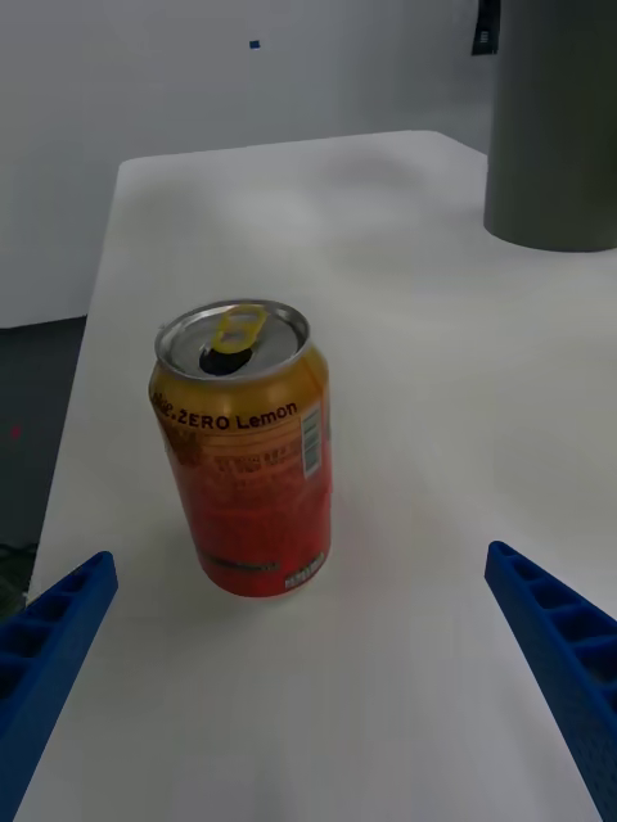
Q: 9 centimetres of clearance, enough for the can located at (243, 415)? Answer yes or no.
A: yes
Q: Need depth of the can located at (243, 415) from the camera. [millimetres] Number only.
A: 166
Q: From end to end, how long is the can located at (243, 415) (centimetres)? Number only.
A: 12.9
